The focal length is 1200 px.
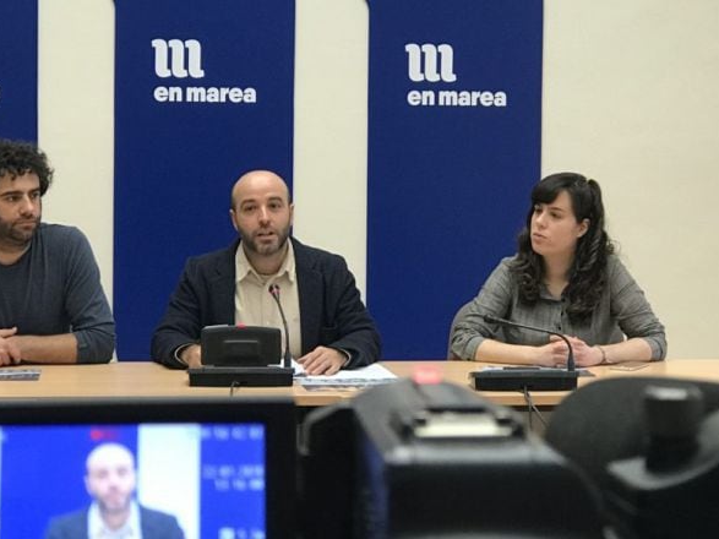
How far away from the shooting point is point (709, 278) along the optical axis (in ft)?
17.9

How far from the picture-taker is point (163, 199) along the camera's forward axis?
5.06 m

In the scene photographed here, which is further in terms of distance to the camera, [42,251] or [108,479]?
[42,251]

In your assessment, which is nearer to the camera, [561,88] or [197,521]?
[197,521]

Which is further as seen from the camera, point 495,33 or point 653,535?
point 495,33

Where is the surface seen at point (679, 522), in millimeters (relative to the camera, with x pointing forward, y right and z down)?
(683, 181, 143)

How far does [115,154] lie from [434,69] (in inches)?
55.0

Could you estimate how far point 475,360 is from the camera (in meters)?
4.11

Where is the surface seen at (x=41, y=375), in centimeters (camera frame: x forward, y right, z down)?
(354, -94, 31)

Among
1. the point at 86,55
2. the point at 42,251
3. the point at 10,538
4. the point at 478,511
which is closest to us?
the point at 478,511

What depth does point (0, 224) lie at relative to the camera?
13.1 ft

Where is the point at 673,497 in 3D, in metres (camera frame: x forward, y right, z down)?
(0.68, 0.18, 0.13)

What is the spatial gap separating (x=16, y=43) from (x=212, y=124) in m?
0.86

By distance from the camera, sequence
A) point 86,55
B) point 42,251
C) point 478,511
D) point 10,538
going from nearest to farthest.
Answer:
point 478,511, point 10,538, point 42,251, point 86,55

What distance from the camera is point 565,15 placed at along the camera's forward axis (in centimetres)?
527

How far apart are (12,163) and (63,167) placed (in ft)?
3.05

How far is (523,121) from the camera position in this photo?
5.24m

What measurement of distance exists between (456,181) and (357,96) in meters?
0.57

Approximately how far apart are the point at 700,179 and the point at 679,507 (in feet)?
16.3

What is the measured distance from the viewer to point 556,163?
5299mm

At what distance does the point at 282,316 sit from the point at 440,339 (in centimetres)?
153

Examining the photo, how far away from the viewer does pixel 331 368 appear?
3689 mm

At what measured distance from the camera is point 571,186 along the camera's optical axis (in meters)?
4.25
